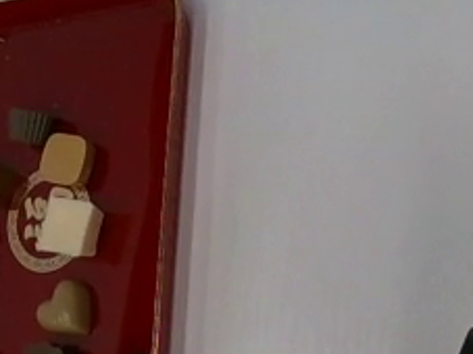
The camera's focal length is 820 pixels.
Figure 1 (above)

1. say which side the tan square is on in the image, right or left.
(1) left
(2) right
1
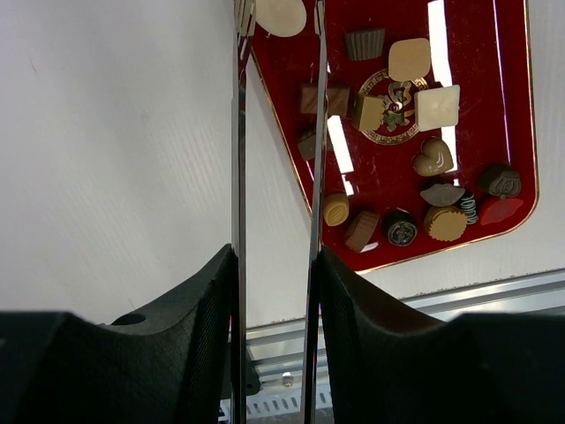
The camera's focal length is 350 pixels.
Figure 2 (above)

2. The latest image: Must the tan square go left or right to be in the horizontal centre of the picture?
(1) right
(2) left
2
